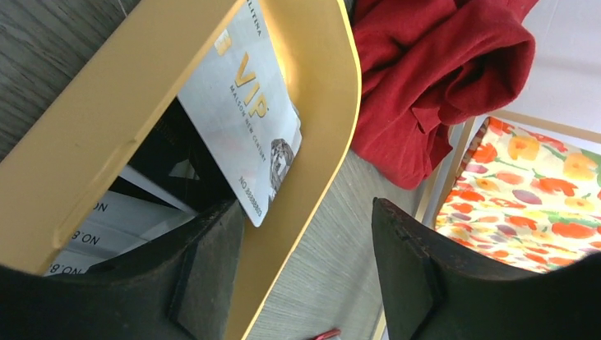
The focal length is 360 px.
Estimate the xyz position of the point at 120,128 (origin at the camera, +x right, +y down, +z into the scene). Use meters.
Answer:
(-0.040, -0.009, 0.079)

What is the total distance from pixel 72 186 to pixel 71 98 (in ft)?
0.093

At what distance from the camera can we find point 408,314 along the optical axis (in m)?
0.094

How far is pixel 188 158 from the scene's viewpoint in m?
0.122

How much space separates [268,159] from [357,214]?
0.225 metres

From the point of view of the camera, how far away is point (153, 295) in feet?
0.220

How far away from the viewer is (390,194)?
0.435 metres

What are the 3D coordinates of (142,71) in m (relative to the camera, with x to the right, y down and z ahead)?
(-0.038, -0.024, 0.086)

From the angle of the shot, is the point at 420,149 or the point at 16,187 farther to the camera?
the point at 420,149

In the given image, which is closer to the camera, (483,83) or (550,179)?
(483,83)

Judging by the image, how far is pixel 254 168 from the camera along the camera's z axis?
0.139m

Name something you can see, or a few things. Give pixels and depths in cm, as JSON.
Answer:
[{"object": "tray", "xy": [87, 126], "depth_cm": 8.3}, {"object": "cards", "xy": [243, 118], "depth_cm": 12.7}]

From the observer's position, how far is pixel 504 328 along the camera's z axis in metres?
0.052

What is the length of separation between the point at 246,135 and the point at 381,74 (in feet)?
0.398

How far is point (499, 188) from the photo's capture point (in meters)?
0.398

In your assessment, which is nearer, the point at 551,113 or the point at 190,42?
the point at 190,42

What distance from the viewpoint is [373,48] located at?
0.685ft

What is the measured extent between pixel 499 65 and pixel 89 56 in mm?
228
